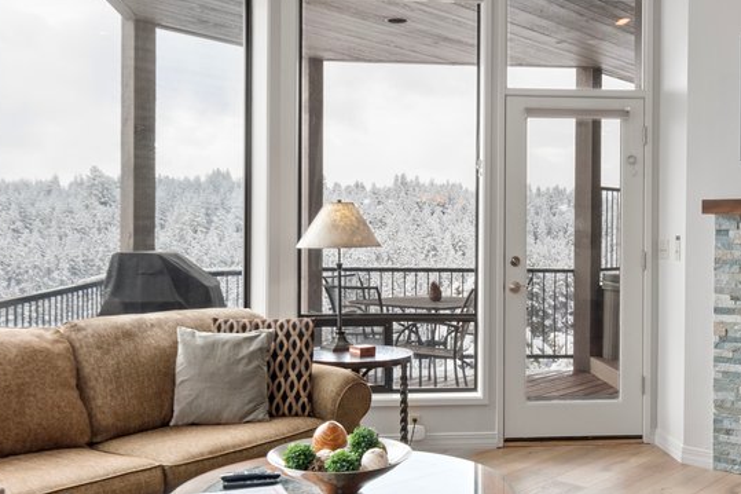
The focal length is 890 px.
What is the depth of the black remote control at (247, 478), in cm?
275.4
